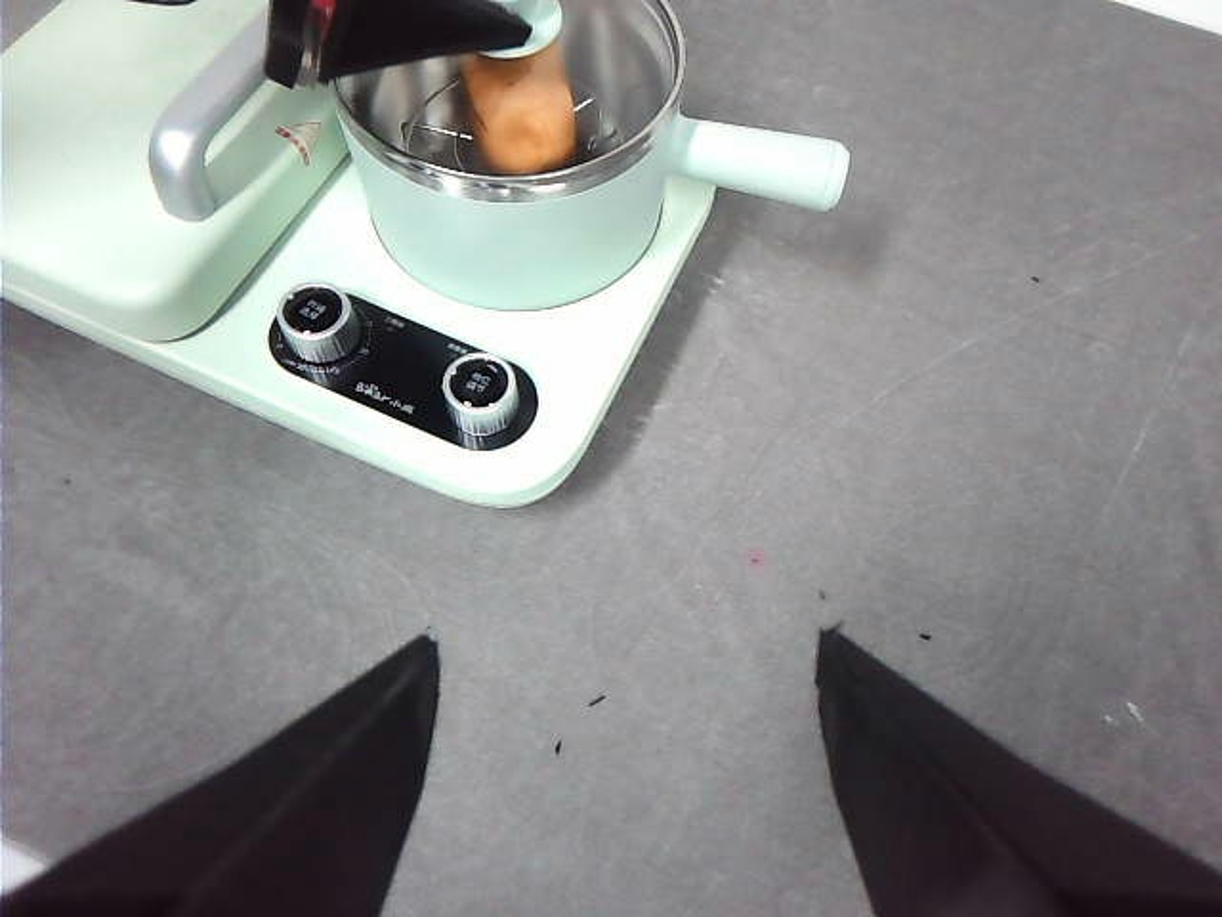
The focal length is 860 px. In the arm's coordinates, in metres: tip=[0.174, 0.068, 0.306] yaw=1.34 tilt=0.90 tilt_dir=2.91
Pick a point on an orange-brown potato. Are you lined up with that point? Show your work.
Orange-brown potato: pixel (520, 113)
Where the gripper would land if lowered vertically: (617, 858)
Offset right in the image: about -0.048 m
Offset up in the image: about 0.289 m
Image right, in the arm's axes = (cos(yaw), sin(yaw)) = (cos(1.34), sin(1.34)) = (0.229, 0.973)
Image up, in the arm's axes = (-sin(yaw), cos(yaw)) = (-0.973, 0.229)
Move = offset right * image right + offset up * image up = -0.048 * (0.229, 0.973) + 0.289 * (-0.973, 0.229) = (-0.292, 0.019) m
Goal = tip + move = (0.174, 0.068) + (-0.292, 0.019) = (-0.118, 0.087) m
Length of the move = sqrt((-0.292)^2 + 0.019^2) = 0.293 m
Lined up (within 0.02 m)? 0.293 >= 0.02, so no
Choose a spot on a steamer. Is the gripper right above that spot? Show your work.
Steamer: pixel (516, 211)
Where the gripper would land if lowered vertically: (617, 858)
Offset right in the image: about -0.047 m
Offset up in the image: about 0.235 m
Image right, in the arm's axes = (cos(yaw), sin(yaw)) = (cos(1.34), sin(1.34)) = (0.229, 0.973)
Image up, in the arm's axes = (-sin(yaw), cos(yaw)) = (-0.973, 0.229)
Move = offset right * image right + offset up * image up = -0.047 * (0.229, 0.973) + 0.235 * (-0.973, 0.229) = (-0.239, 0.008) m
Goal = tip + move = (0.174, 0.068) + (-0.239, 0.008) = (-0.065, 0.076) m
Length of the move = sqrt((-0.239)^2 + 0.008^2) = 0.239 m
Lined up (within 0.02 m)? 0.239 >= 0.02, so no
